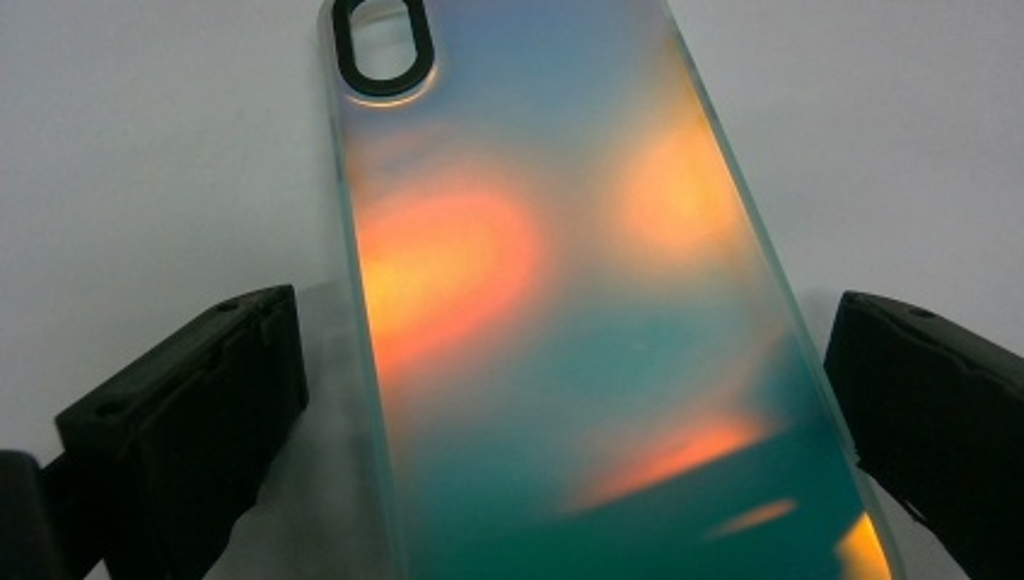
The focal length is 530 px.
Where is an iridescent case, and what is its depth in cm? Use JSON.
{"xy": [612, 436], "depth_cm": 7.9}
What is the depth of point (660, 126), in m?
0.11
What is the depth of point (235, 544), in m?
0.08
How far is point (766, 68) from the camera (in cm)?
11.8
